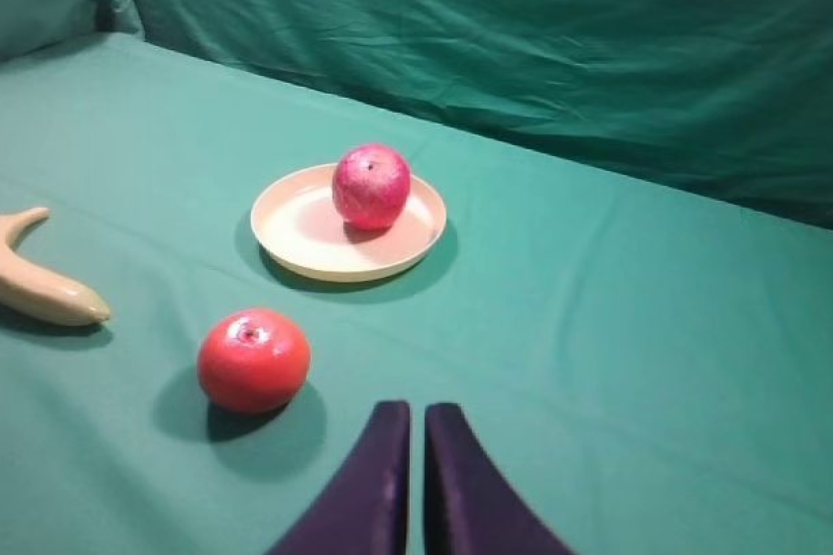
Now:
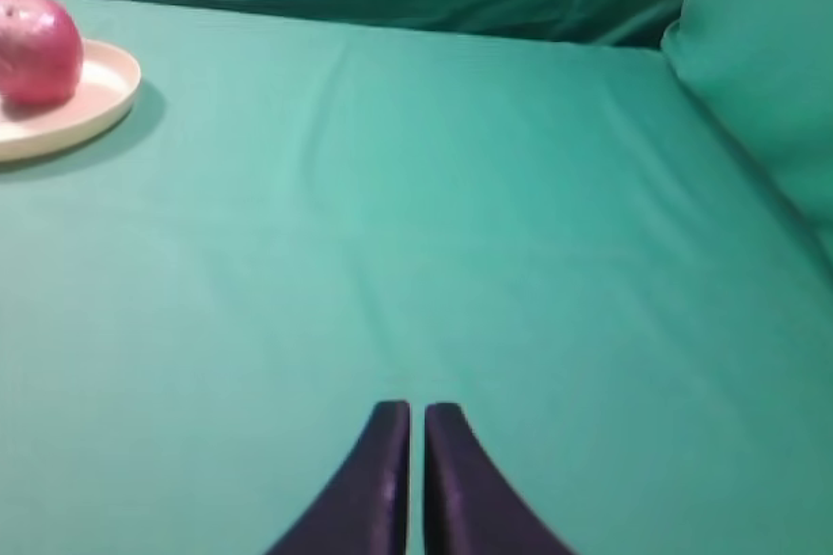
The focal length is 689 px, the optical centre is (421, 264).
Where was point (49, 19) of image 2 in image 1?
[395, 174]
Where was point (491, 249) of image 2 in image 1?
[719, 461]
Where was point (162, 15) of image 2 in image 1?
[463, 143]
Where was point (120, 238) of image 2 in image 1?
[418, 372]
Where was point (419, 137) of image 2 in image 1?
[669, 319]
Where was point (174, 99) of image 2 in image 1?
[466, 238]
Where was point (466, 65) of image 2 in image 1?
[726, 240]
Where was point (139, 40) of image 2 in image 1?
[444, 168]
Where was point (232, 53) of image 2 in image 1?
[516, 193]
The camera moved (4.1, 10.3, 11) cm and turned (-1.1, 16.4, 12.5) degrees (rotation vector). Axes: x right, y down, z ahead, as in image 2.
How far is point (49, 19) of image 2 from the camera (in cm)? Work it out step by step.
In image 1: (395, 174)
Lens distortion: small
Corrected for the turn = (395, 174) rotated by (1.1, -16.4, -12.5) degrees = (169, 186)
Shift in y = 186 − 19 = 167 px
Pixels from centre = 186 − 264 = -78 px
Depth = (focal length × move down − pixels from centre × move ahead) ÷ shift = (689 × 10.3 − (-78) × 11) ÷ 167 = (7096.7 − (-858)) ÷ 167 = 7954.7 ÷ 167 = 47.6 cm
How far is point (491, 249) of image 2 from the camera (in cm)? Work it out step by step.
In image 1: (719, 461)
Lens distortion: small
Corrected for the turn = (719, 461) rotated by (1.1, -16.4, -12.5) degrees = (536, 389)
Shift in y = 389 − 249 = 140 px
Pixels from centre = 389 − 264 = 125 px
Depth = (focal length × move down − pixels from centre × move ahead) ÷ shift = (689 × 10.3 − 125 × 11) ÷ 140 = (7096.7 − 1375) ÷ 140 = 5721.7 ÷ 140 = 40.9 cm
